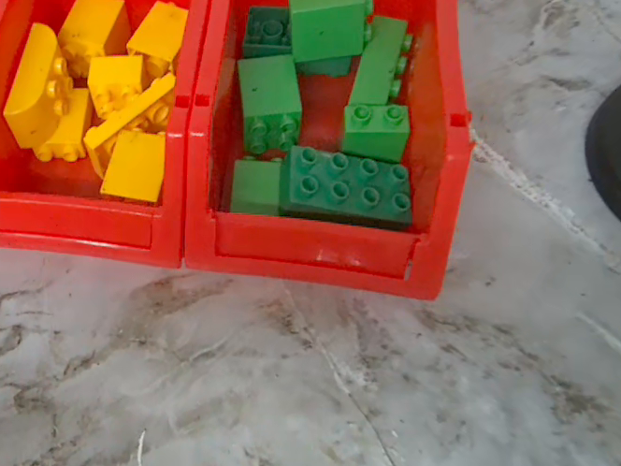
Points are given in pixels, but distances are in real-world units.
<question>Please give distance of the spot at pixel column 287, row 326 from the spot at pixel column 308, row 266.</question>
<answer>About 39 millimetres</answer>
<question>What's the depth to the spot at pixel column 338, row 305?</question>
<answer>About 335 millimetres</answer>
<question>Of the spot at pixel column 308, row 266 and the spot at pixel column 582, row 246, which lies nearer to the camera?</question>
<answer>The spot at pixel column 308, row 266</answer>
<question>Depth estimate for the spot at pixel column 77, row 138, please.</question>
<answer>About 347 millimetres</answer>
<question>What distance is the spot at pixel column 287, row 326 from the camera at?</question>
<answer>About 328 millimetres</answer>
<question>Is the spot at pixel column 209, row 277 more distant from the camera than 180 millimetres?</question>
<answer>Yes</answer>
<question>Between the spot at pixel column 582, row 246 and the spot at pixel column 338, row 305, how far is it?</question>
<answer>About 126 millimetres</answer>
<question>What's the as-the-crow-flies distance from the spot at pixel column 209, row 277 to the spot at pixel column 77, row 138?</question>
<answer>About 111 millimetres</answer>
